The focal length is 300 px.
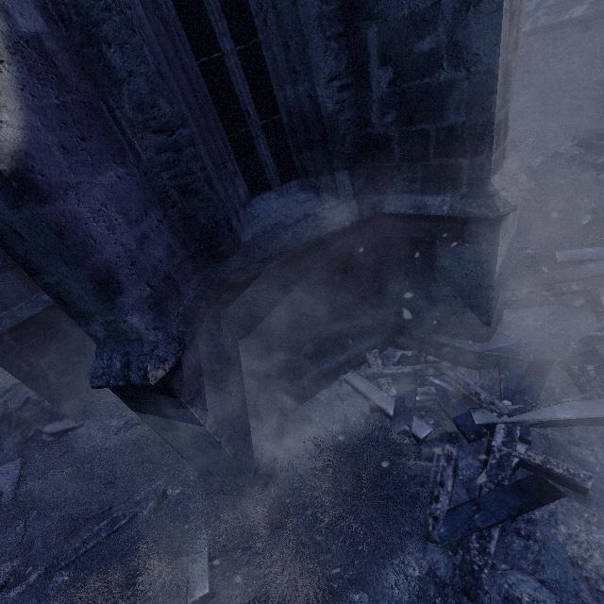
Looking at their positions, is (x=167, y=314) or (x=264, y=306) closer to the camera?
(x=167, y=314)

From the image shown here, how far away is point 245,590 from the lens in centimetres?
276

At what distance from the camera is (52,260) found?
76.9 inches

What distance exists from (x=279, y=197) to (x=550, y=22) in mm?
12343

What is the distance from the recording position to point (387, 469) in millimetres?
3350

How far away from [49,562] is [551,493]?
549 cm

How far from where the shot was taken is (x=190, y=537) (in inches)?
127

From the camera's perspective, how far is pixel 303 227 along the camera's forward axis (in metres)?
3.39

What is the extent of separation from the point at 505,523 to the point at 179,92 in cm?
478

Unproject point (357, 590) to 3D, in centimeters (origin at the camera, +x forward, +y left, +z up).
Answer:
(272, -50, -259)

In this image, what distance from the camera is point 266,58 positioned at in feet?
9.41

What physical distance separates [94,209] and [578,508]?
4.69 metres

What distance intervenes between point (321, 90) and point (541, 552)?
4562mm

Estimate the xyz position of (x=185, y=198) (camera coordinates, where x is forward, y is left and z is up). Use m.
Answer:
(2.76, 1.07, 0.94)

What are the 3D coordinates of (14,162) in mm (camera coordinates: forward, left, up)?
(1659, 1579, 765)

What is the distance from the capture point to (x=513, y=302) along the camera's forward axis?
175 inches

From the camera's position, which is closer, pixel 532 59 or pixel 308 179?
pixel 308 179

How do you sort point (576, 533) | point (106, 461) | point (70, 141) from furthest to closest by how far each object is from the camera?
point (106, 461)
point (576, 533)
point (70, 141)

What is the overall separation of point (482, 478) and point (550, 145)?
32.0 ft

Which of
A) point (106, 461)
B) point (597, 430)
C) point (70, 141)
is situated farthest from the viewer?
point (106, 461)

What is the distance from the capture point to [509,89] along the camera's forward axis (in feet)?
8.26

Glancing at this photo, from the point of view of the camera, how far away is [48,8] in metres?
1.96

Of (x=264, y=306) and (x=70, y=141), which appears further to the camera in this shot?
(x=264, y=306)
